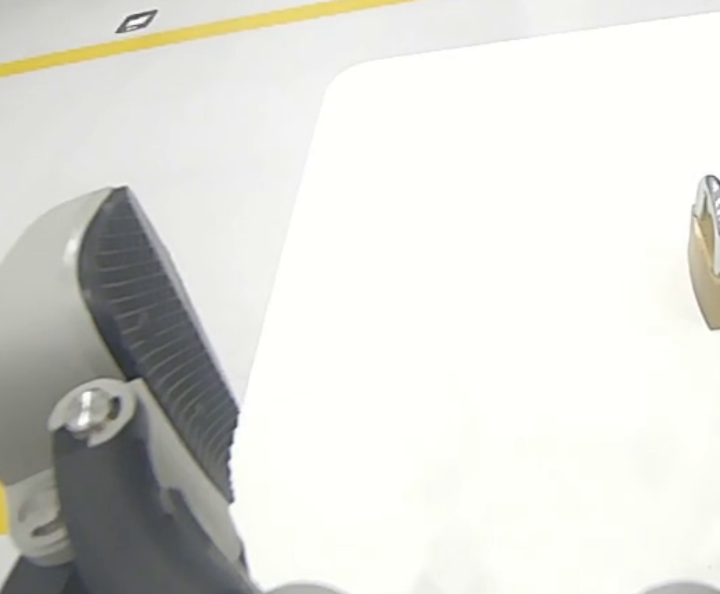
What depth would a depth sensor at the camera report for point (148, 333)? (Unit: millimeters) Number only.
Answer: 111
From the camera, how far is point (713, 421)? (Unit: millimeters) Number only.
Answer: 238
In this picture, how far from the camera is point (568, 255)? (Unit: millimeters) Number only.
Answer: 305
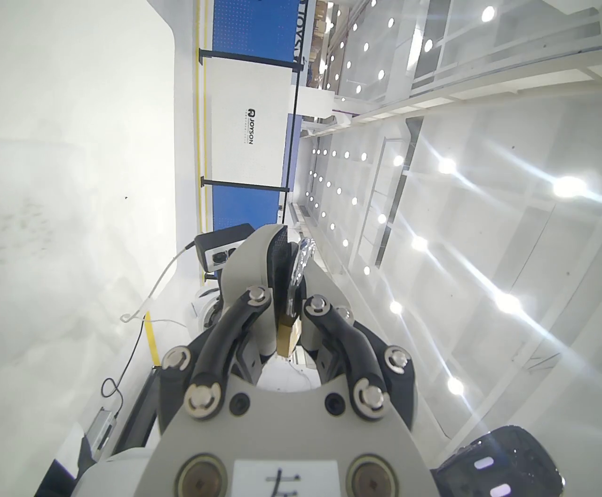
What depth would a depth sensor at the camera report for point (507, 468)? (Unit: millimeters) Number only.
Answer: 358
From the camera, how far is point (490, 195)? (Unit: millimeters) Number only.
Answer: 3143
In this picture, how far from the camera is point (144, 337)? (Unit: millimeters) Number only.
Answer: 1831
